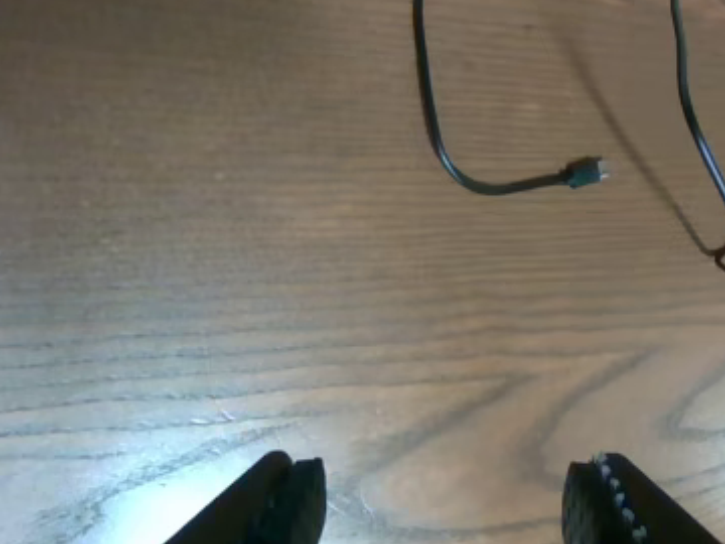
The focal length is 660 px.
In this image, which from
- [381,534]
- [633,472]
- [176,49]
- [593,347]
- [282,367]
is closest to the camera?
[633,472]

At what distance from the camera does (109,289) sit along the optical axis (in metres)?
0.240

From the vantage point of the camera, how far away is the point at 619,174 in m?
0.319

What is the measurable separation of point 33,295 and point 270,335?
8.1 centimetres

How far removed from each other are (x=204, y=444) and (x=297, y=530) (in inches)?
6.69

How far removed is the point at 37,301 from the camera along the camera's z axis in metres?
0.232

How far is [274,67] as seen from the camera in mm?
253

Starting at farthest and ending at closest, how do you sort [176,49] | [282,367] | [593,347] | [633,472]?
[593,347] > [282,367] > [176,49] > [633,472]

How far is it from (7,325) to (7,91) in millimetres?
76

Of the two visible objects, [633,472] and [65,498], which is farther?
[65,498]

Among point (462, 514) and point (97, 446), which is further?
point (462, 514)

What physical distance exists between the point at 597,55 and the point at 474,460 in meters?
0.204

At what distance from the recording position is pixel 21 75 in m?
0.225

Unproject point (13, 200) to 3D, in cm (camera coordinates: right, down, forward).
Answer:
(-11.2, -2.3, 22.7)

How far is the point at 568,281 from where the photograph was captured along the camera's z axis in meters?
0.313

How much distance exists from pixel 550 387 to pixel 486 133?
0.416 ft

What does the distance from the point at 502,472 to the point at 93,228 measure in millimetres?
206

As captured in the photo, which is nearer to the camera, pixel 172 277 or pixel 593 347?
pixel 172 277

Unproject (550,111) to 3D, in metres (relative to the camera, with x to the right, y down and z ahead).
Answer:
(0.089, -0.076, 0.300)

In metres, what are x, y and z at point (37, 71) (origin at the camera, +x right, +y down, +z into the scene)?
(-0.105, -0.066, 0.226)

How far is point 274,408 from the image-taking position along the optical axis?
0.265 meters

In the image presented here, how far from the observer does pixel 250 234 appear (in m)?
0.256

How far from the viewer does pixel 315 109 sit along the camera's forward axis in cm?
26.0
